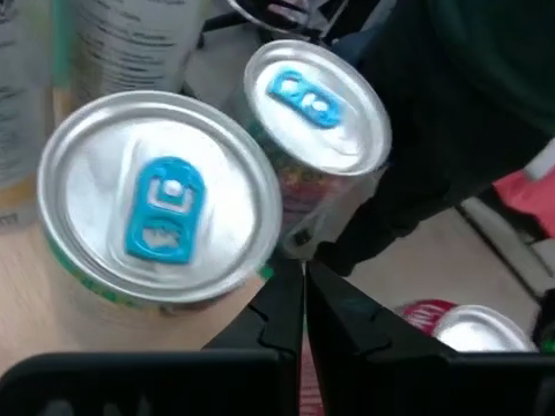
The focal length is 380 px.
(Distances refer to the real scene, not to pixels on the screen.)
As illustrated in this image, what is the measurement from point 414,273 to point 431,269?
0.275 feet

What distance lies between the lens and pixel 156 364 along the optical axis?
0.04m

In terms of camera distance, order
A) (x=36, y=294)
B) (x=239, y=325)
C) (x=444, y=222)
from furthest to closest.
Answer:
(x=444, y=222), (x=36, y=294), (x=239, y=325)

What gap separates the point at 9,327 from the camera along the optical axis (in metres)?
0.15

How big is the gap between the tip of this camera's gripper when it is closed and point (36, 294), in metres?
0.13

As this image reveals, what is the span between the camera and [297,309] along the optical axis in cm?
7.4

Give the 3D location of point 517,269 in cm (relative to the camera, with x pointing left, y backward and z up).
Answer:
(-89.3, -140.4, -23.1)

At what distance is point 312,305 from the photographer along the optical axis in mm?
88

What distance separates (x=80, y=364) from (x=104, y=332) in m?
0.16

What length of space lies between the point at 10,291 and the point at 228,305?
0.10 m

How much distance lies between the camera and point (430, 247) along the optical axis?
1.25 m

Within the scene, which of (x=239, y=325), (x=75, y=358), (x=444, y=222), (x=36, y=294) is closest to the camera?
(x=75, y=358)

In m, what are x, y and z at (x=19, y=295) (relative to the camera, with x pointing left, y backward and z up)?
(0.114, -0.160, -0.038)

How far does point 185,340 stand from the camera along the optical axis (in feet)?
0.61

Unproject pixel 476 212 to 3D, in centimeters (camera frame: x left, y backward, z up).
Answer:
(-74.7, -141.7, -1.6)

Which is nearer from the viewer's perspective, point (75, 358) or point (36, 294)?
point (75, 358)

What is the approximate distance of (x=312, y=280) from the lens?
8.9cm

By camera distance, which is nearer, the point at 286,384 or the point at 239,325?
the point at 286,384

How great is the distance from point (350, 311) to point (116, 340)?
0.460 ft

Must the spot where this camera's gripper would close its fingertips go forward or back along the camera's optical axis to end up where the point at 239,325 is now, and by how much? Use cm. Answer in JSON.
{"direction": "back", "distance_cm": 4.2}

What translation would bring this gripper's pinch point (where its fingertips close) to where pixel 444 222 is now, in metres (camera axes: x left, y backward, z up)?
(-0.584, -1.229, -0.032)

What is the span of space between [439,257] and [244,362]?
134.7cm

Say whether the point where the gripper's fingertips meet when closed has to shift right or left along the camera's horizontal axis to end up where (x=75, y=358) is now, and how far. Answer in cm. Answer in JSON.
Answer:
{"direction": "left", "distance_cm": 2.6}

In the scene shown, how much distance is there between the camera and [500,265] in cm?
139.7

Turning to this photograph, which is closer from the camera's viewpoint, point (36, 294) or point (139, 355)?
point (139, 355)

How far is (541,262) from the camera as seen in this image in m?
1.49
